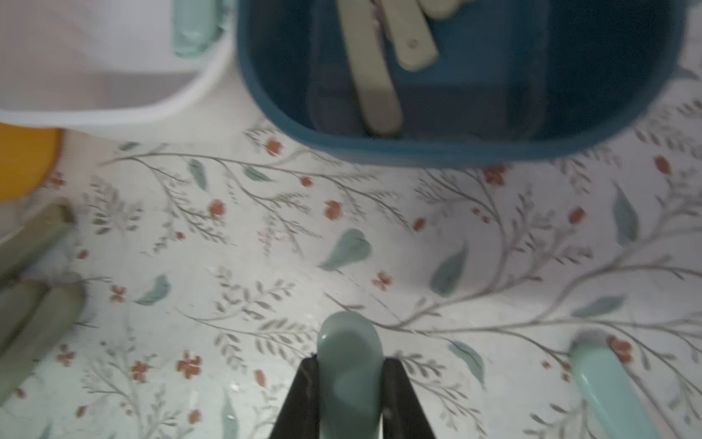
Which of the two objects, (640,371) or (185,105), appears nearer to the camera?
(185,105)

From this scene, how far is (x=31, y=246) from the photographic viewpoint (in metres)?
0.194

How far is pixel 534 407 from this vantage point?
15.2 centimetres

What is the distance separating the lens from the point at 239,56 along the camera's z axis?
0.375 ft

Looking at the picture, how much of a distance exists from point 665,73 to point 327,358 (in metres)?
0.145

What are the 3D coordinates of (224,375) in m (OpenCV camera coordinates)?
(-0.079, 0.091, 0.178)

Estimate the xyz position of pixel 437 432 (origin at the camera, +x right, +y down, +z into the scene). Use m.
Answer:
(0.048, 0.111, 0.158)

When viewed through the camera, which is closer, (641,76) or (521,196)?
(641,76)

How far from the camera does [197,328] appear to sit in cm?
18.2

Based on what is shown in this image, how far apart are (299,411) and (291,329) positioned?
0.354 feet

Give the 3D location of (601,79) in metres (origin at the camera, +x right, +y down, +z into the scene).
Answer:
(0.107, -0.056, 0.119)

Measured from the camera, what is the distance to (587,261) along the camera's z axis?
0.154 metres

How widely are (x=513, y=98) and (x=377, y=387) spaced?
6.23 inches

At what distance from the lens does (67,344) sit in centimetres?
19.5

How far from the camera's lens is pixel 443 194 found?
16.6 centimetres

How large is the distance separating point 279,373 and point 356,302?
6.3cm

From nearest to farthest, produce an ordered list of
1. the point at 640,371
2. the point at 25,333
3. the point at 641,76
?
the point at 641,76 → the point at 640,371 → the point at 25,333

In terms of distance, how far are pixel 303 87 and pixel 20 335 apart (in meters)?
0.243

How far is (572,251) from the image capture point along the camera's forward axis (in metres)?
0.155

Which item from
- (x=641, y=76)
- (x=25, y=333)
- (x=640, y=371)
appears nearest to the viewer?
(x=641, y=76)

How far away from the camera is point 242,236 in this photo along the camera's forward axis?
182 mm

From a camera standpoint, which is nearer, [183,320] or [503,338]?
[503,338]

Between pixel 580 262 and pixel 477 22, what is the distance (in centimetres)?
14.0
